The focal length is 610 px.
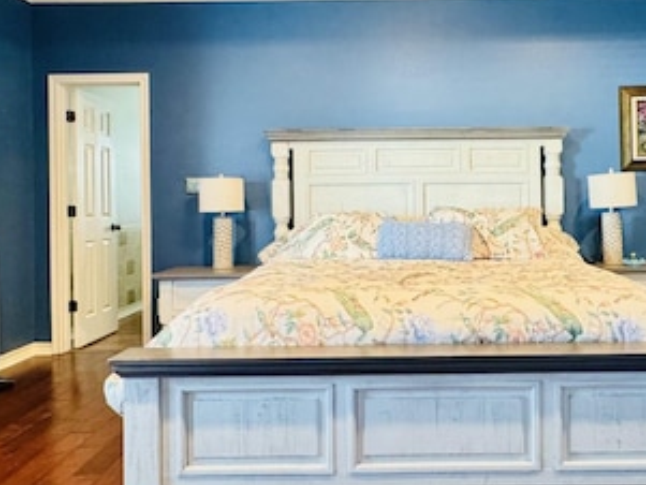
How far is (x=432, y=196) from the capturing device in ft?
13.6

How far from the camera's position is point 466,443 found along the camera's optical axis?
6.46 ft

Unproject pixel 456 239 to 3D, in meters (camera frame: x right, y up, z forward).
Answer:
(0.74, 0.03, 3.30)

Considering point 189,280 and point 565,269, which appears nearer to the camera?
point 565,269

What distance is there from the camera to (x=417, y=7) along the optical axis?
418 cm

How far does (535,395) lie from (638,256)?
2.69 meters

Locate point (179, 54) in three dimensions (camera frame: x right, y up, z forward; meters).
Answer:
(-1.00, 1.36, 4.43)

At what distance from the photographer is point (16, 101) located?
14.6ft

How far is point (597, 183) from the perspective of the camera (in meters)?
3.87

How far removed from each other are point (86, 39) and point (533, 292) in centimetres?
378

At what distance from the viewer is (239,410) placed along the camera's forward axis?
2.03 meters

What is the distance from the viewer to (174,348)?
6.85ft

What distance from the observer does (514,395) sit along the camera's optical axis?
1.94 m

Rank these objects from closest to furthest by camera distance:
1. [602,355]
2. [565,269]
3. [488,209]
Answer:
[602,355], [565,269], [488,209]

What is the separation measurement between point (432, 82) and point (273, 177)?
1.31 metres

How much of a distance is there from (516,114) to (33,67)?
348cm

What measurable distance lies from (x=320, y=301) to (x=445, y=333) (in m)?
0.44

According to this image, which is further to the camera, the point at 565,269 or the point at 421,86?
the point at 421,86

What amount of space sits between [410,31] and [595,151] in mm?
1572

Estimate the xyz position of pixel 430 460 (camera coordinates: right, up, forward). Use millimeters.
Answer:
(354, -687, 1984)

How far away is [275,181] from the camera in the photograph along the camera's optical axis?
14.0 ft

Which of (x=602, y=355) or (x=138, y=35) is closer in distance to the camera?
(x=602, y=355)

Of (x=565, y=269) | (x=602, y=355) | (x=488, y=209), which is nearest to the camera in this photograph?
(x=602, y=355)
